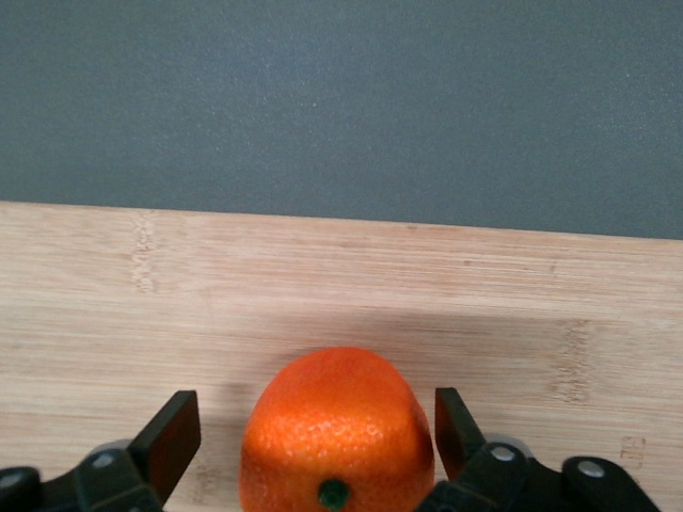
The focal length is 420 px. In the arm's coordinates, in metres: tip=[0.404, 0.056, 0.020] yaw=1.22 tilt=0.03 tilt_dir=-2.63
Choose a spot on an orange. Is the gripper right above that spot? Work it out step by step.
Orange: at (337, 440)
Where the gripper would land: (318, 416)
Offset right in the picture ≈ 0.009 m
Offset up in the picture ≈ 0.012 m, ignoring height (the point only appears below the landing spot because of the viewpoint)
Picture right, in the arm's axes = (cos(yaw), sin(yaw)) = (cos(1.22), sin(1.22)) = (0.344, 0.939)
Picture up, in the arm's axes = (-sin(yaw), cos(yaw)) = (-0.939, 0.344)
Move = offset right × picture right + offset up × picture up = 0.009 × (0.344, 0.939) + 0.012 × (-0.939, 0.344) = (-0.008, 0.013) m
Goal = tip + move = (0.404, 0.056) + (-0.008, 0.013) = (0.396, 0.069) m
Distance to move = √((-0.008)² + 0.013²) = 0.015 m
Lined up (within 0.02 m)? 0.015 < 0.02, so yes
